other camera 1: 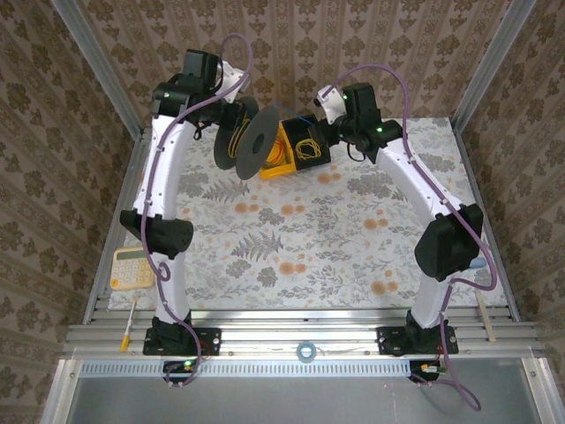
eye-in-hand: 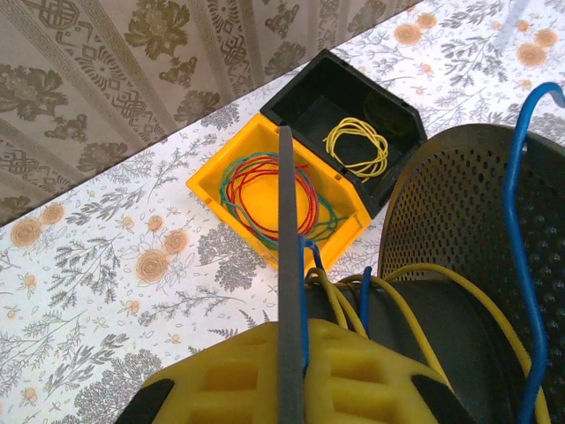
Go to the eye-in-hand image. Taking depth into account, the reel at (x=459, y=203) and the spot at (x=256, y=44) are 384 millimetres apart.
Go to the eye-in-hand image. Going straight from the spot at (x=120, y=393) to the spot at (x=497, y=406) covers 413 millimetres.
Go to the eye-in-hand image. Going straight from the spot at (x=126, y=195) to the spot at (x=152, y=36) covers 210 millimetres.
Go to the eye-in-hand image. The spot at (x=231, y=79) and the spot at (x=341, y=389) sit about 462 millimetres from each other.
